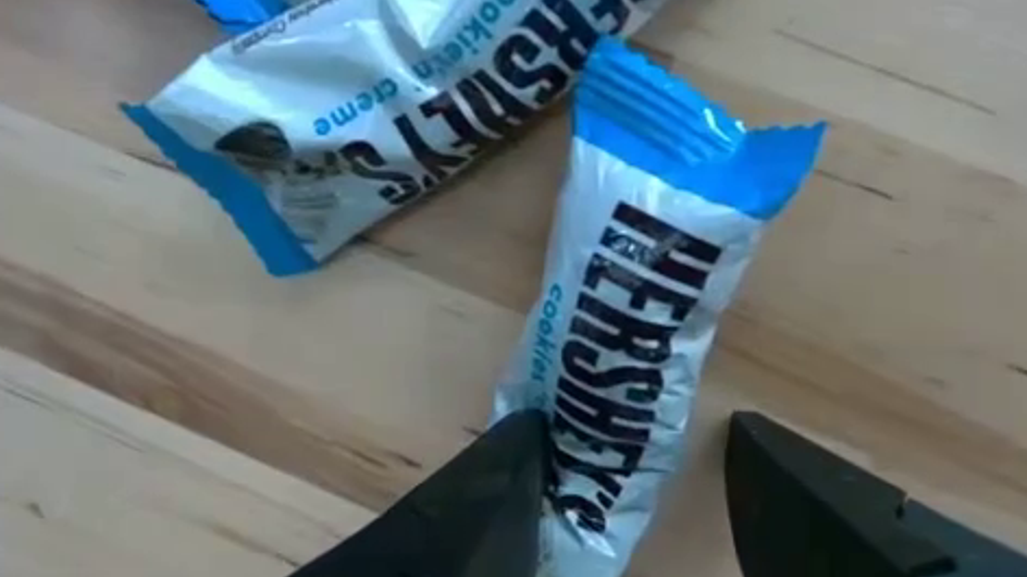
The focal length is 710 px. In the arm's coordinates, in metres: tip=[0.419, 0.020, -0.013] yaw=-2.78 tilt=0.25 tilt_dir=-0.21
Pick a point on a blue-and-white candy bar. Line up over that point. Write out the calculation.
Blue-and-white candy bar: at (623, 351)
Going straight down, the gripper lands at: (644, 437)
Offset right in the image: about -0.001 m
Offset up in the image: about 0.018 m
Image right, in the arm's axes = (cos(yaw), sin(yaw)) = (cos(-2.78), sin(-2.78)) = (-0.935, -0.354)
Image up, in the arm's axes = (-sin(yaw), cos(yaw)) = (0.354, -0.935)
Move = offset right * image right + offset up * image up = -0.001 * (-0.935, -0.354) + 0.018 * (0.354, -0.935) = (0.007, -0.016) m
Goal = tip + move = (0.419, 0.020) + (0.007, -0.016) = (0.426, 0.004) m
Length of the move = sqrt(0.007^2 + (-0.016)^2) = 0.017 m
Already lined up (within 0.02 m)? 0.017 < 0.02, so yes
